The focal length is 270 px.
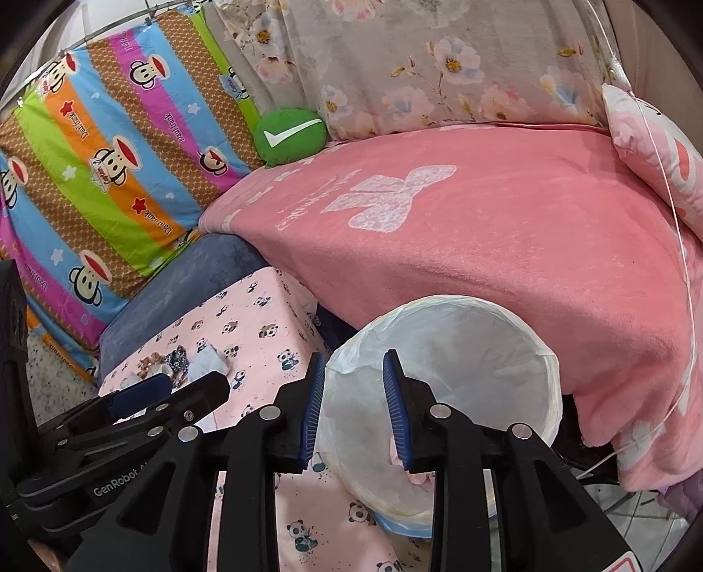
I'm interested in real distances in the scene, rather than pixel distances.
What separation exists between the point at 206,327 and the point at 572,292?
0.591 m

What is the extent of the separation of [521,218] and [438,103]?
0.670m

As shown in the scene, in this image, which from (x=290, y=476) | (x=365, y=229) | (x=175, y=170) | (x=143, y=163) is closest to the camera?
(x=290, y=476)

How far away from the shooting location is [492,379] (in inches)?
13.28

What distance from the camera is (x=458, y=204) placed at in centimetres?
40.3

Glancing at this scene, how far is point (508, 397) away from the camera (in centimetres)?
31.3

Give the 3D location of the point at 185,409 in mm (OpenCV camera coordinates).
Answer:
(-76, 51, 98)

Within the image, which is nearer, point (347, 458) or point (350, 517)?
point (350, 517)

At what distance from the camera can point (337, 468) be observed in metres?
0.210

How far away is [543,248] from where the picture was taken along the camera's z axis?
10.90 inches

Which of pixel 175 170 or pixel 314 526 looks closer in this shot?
pixel 314 526

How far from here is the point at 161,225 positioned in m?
0.889

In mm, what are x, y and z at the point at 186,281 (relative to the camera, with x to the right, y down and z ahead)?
(-531, -46, 755)

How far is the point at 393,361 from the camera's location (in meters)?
0.112

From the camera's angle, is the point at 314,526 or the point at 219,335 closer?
the point at 314,526

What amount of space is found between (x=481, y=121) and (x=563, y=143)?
1.104ft

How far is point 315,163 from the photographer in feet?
2.982

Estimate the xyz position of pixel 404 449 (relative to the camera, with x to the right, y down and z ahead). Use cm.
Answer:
(1.6, 4.7, 7.4)

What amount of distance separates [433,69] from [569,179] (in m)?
0.593

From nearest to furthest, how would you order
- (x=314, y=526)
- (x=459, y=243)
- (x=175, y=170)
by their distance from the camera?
(x=314, y=526) → (x=459, y=243) → (x=175, y=170)

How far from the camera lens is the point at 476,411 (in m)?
0.387

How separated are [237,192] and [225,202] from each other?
73 mm

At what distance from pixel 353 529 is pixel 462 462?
0.649ft
